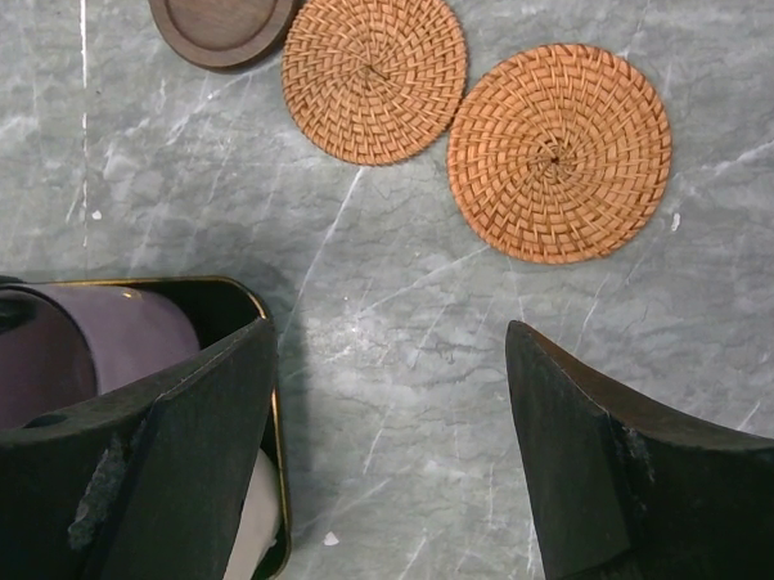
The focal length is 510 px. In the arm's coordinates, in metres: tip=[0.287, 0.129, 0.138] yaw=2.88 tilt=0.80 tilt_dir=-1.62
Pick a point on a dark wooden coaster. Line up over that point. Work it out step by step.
Dark wooden coaster: at (220, 13)
Going straight down, the gripper lands at: (451, 282)
Offset right in the picture ≈ -0.126 m
Offset up in the picture ≈ 0.144 m
Picture right, in the arm's axes = (cos(yaw), sin(yaw)) = (cos(2.88), sin(2.88)) = (-0.966, 0.259)
Picture up, in the arm's axes = (-sin(yaw), cos(yaw)) = (-0.259, -0.966)
Move = offset right × picture right + offset up × picture up = -0.126 × (-0.966, 0.259) + 0.144 × (-0.259, -0.966) = (0.084, -0.172) m
Goal = tip + move = (0.287, 0.129) + (0.084, -0.172) = (0.371, -0.043) m
Length of the move = √(0.084² + (-0.172)²) = 0.191 m
Lined up before the move (within 0.02 m)? 0.191 ≥ 0.02, so no
